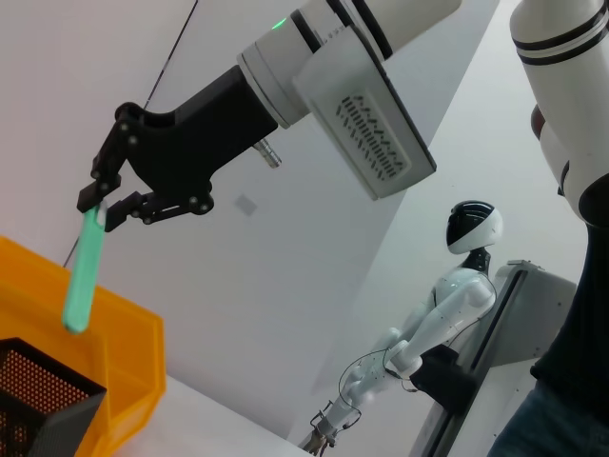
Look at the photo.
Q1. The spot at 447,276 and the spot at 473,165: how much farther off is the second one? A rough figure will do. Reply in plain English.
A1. 47 centimetres behind.

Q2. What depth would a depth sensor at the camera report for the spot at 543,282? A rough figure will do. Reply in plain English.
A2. Close to 191 centimetres.

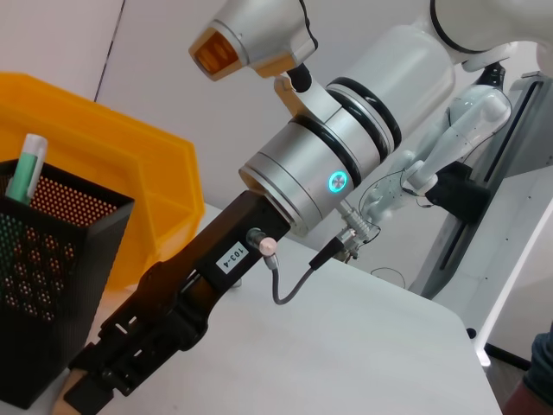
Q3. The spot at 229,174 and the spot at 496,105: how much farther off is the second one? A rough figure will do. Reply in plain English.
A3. 92 centimetres behind.

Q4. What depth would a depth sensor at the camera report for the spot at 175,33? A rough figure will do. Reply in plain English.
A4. Close to 76 centimetres.

